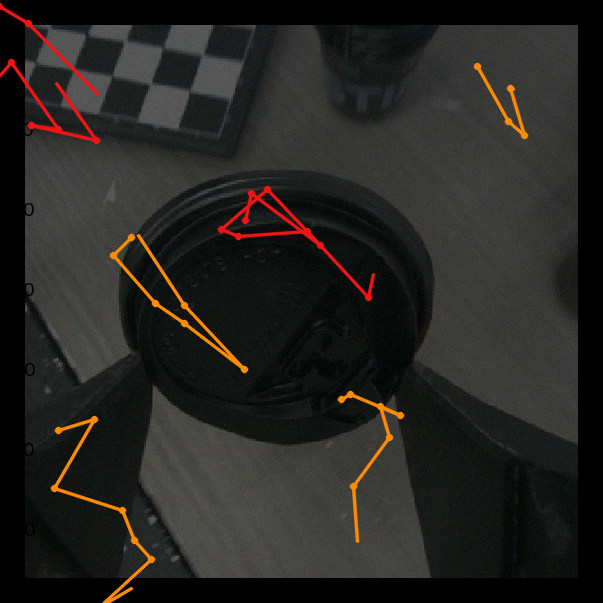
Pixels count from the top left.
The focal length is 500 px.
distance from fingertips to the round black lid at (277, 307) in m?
0.027 metres
